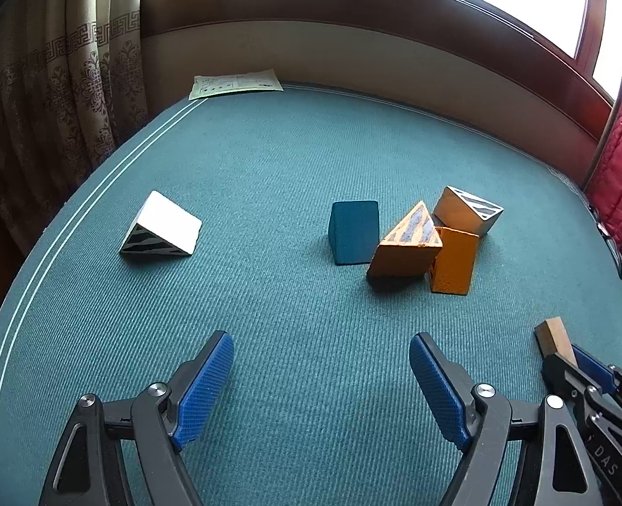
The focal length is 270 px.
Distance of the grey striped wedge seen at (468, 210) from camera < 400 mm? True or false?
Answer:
True.
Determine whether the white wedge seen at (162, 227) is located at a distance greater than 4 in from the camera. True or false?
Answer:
True.
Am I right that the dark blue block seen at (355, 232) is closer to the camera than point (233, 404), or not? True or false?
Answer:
False.
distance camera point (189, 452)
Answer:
Relative to the camera, point (189, 452) sits at a depth of 8.9 cm.
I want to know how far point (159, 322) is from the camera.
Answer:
Seen from the camera, point (159, 322) lies at a depth of 12.9 cm.
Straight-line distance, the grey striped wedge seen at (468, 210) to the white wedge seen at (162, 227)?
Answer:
Going straight from the grey striped wedge seen at (468, 210) to the white wedge seen at (162, 227) covers 21.0 cm.
